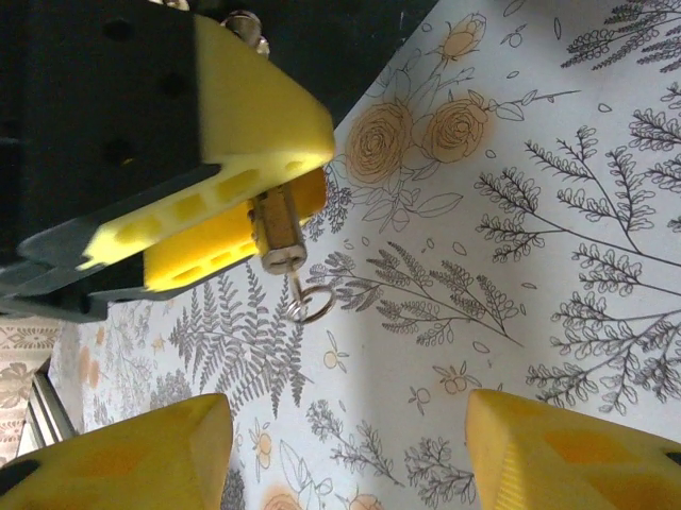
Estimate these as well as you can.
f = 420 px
Could you estimate how far the brass padlock near (275, 223) is from the fingertips of the gripper? [cm] 5 cm
Range to the key near (285, 258)? [cm] 11 cm
Is moving up or moving down in the wrist cam view what aims the gripper at the key near (285, 258)? up
